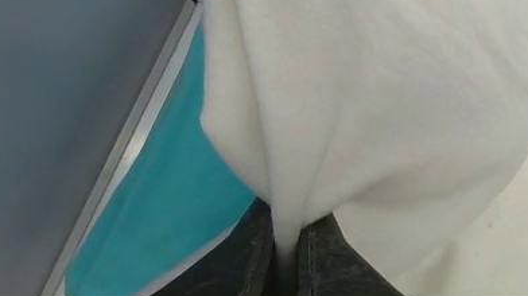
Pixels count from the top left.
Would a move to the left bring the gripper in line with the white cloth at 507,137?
Nope
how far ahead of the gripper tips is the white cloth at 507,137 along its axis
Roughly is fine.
Roughly 5 cm
